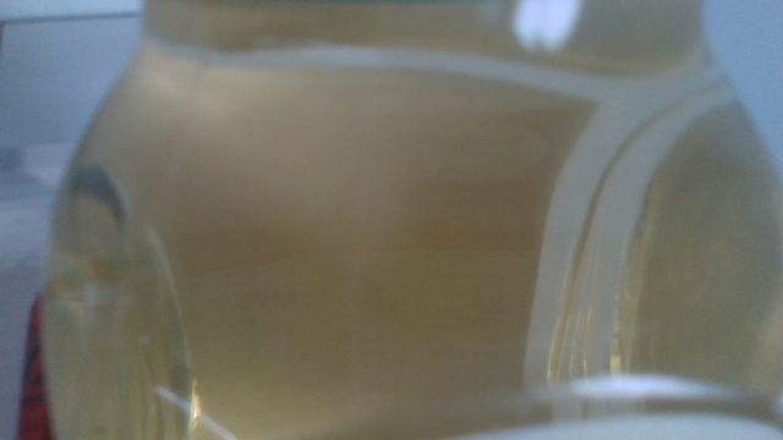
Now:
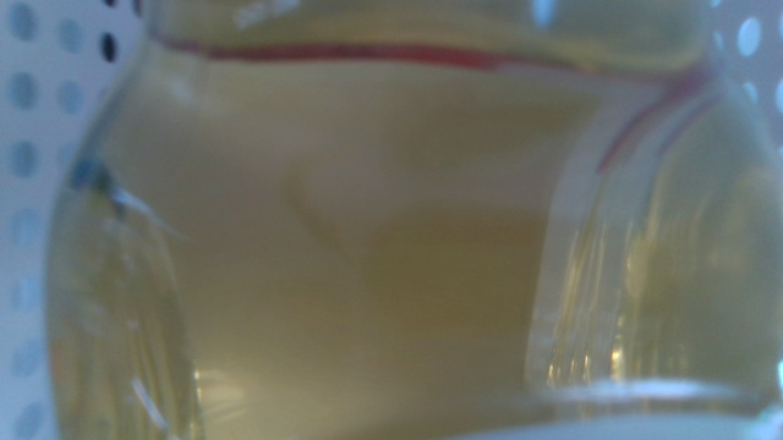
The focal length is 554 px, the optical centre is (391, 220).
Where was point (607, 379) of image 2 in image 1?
on the gripper
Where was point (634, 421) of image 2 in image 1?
on the gripper
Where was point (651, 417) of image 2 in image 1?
on the gripper
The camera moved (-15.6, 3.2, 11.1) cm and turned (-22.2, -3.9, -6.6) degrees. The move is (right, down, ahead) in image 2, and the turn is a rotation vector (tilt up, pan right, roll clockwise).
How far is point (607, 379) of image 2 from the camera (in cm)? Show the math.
In image 1: it moves with the camera, so can't triangulate
Depth ≈ 8.9 cm
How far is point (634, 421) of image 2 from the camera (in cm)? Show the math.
In image 1: it moves with the camera, so can't triangulate
Depth ≈ 7.8 cm
